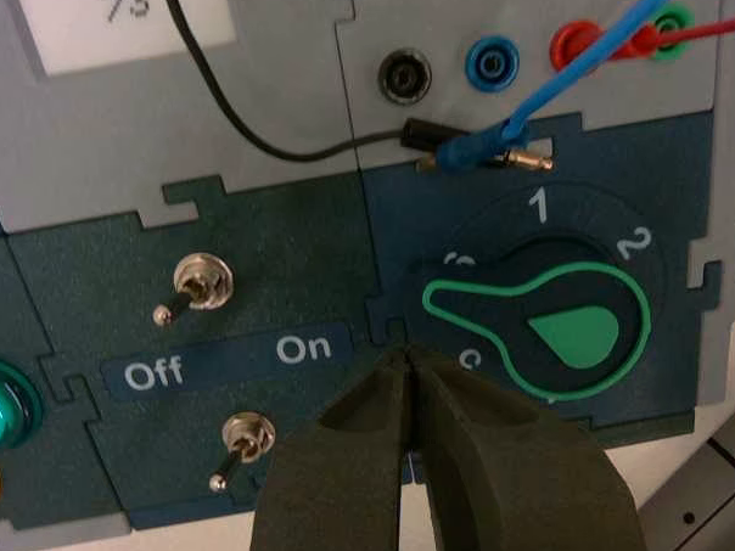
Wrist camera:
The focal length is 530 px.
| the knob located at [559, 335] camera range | 14.3 centimeters |
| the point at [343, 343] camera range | 16.3 centimeters |
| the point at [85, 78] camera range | 13.3 centimeters |
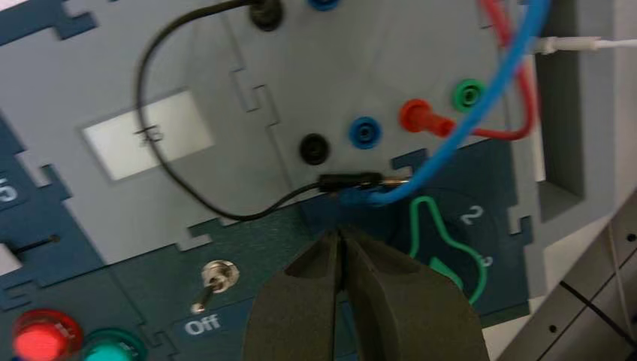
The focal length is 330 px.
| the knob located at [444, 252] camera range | 15.9 centimeters |
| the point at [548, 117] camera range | 16.2 centimeters |
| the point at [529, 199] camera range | 15.8 centimeters |
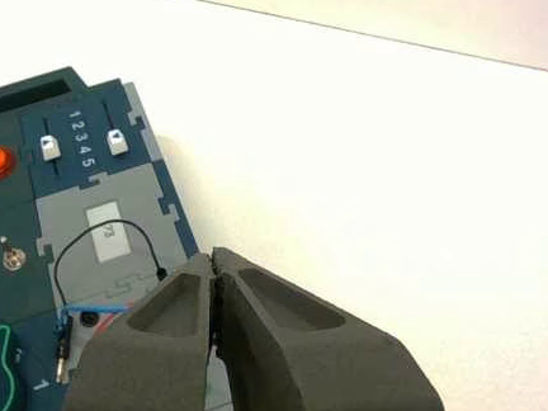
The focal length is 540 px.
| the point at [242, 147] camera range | 54.7 centimeters |
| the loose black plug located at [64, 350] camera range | 34.5 centimeters |
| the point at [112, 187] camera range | 42.3 centimeters |
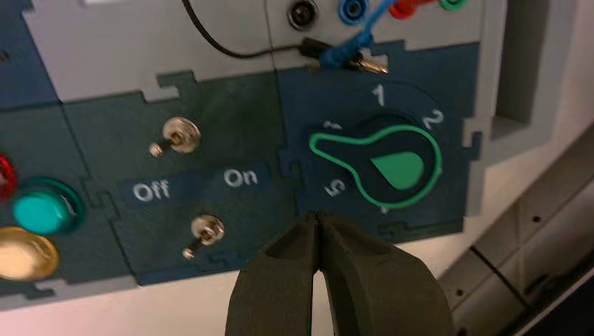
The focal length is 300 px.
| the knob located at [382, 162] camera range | 14.2 centimeters |
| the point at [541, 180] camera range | 39.0 centimeters |
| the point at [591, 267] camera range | 31.7 centimeters |
